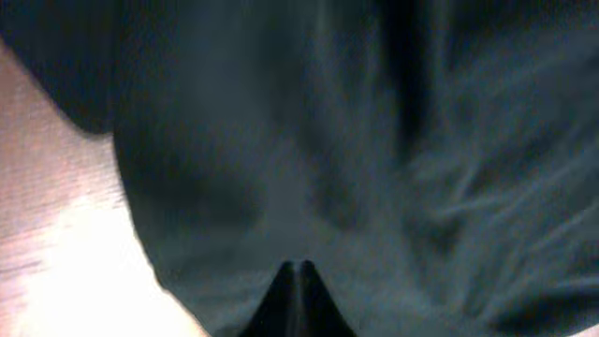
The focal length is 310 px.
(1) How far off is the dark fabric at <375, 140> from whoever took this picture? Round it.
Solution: ~13 centimeters.
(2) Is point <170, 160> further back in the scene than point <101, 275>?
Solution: No.
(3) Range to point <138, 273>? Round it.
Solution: ~14 centimeters.
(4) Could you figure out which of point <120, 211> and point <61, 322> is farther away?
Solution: Point <61, 322>.
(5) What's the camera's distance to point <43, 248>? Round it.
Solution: ~12 centimeters.
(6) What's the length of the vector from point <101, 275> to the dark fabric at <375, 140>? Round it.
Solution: ~13 centimeters.
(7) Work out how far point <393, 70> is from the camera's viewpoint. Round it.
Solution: ~11 centimeters.
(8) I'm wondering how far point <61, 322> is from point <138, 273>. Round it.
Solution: ~5 centimeters.
